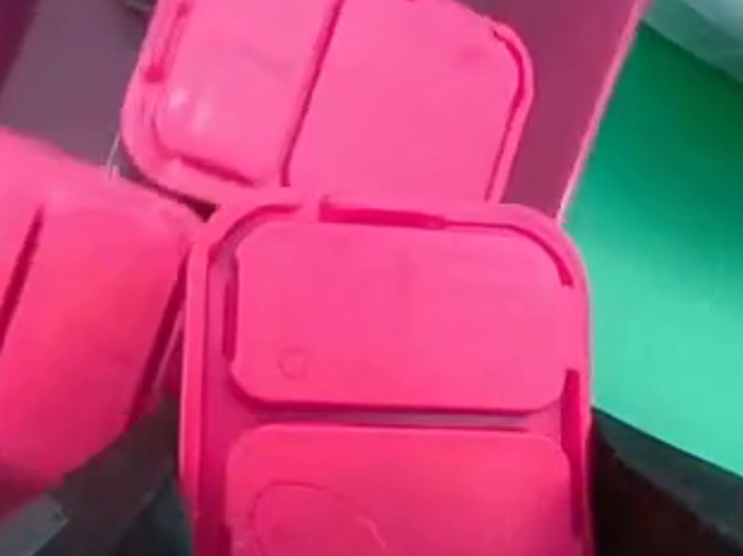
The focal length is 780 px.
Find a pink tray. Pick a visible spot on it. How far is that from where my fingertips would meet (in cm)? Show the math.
Where the fingertips would meet: at (379, 428), depth ~ 10.9 cm
Pink tray: at (384, 396), depth ~ 8.2 cm
Forward = object depth - fingertip depth = 8.2 - 10.9 = -2.7 cm
Right of the fingertips ~ -0.2 cm
Down from the fingertips ~ -0.8 cm
Straight-line distance = sqrt(forward**2 + right**2 + down**2) = sqrt((-2.7)**2 + (-0.2)**2 + (-0.8)**2) = 2.8 cm
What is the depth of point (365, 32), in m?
0.111
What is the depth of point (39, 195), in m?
0.097
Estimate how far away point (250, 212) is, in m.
0.087
